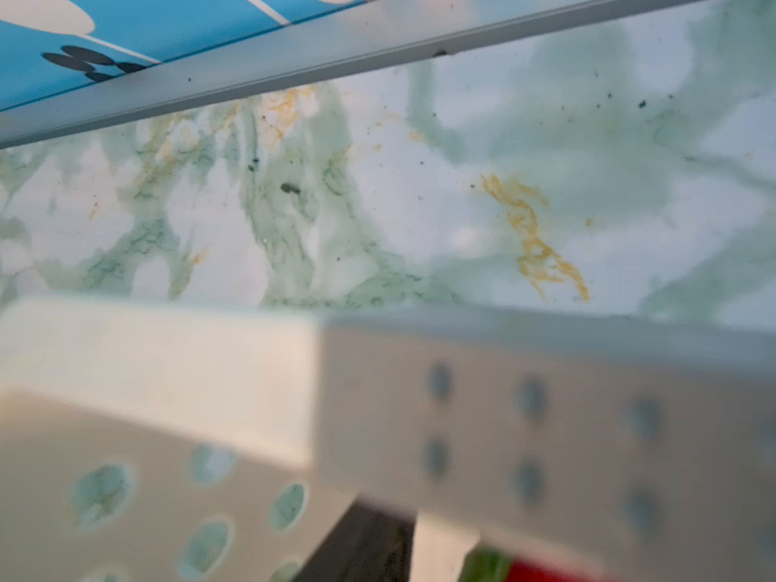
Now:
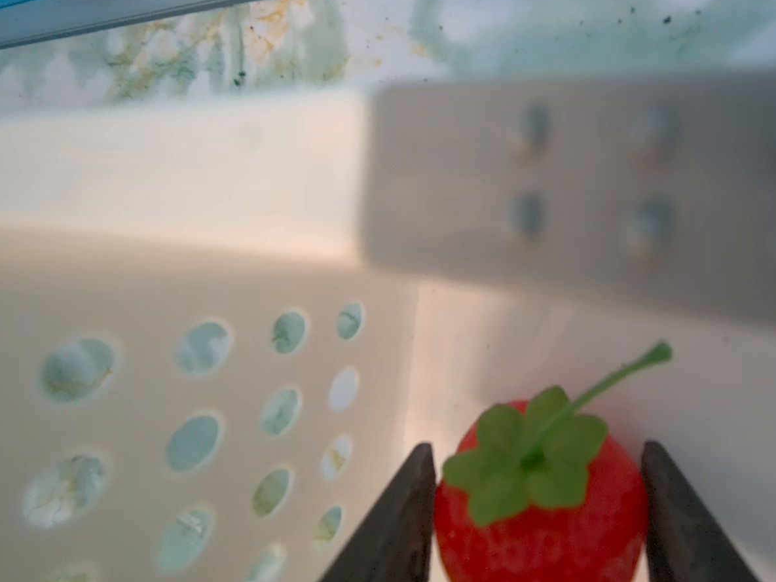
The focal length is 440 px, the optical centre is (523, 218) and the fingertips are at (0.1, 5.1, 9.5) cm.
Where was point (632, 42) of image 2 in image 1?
[610, 126]
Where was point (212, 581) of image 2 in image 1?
out of view
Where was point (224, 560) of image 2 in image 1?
out of view
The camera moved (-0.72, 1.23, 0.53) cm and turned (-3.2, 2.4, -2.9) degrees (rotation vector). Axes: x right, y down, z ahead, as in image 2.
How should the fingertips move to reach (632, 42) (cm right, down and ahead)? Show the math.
In image 1: (610, 126)
Lens distortion: small, but non-square pixels can throw off triangulation
Estimated depth ≈ 10.6 cm
Right of the camera ≈ 2.6 cm
Down from the camera ≈ -4.0 cm
Offset = (right, down, depth) − fingertips = (2.6, -4.0, 10.6) − (0.1, 5.1, 9.5) = (2.5, -9.1, 1.1) cm
Between the fingers? no
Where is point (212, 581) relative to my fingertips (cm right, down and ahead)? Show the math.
In image 1: out of view, so can't triangulate
Estimated depth ≈ 7.6 cm
Right of the camera ≈ -5.4 cm
Down from the camera ≈ 5.8 cm
Offset = (right, down, depth) − fingertips = (-5.4, 5.8, 7.6) − (0.1, 5.1, 9.5) = (-5.5, 0.7, -1.9) cm
Between the fingers? no
